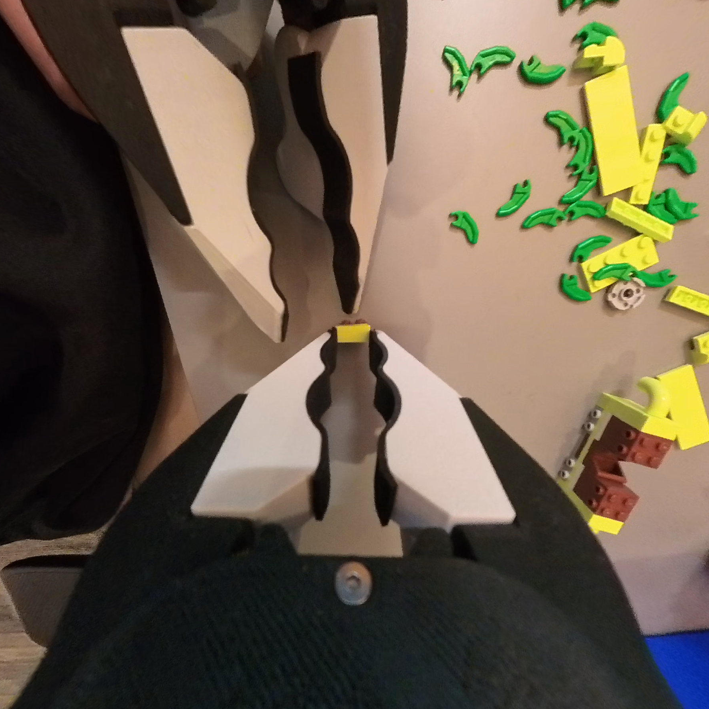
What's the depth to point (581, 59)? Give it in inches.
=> approx. 5.5 in
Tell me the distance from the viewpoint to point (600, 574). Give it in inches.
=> approx. 2.1 in
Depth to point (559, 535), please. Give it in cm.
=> approx. 5.9 cm
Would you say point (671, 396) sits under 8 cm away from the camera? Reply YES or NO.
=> NO
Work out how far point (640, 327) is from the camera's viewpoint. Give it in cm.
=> approx. 16.9 cm
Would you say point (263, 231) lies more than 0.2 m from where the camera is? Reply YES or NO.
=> NO
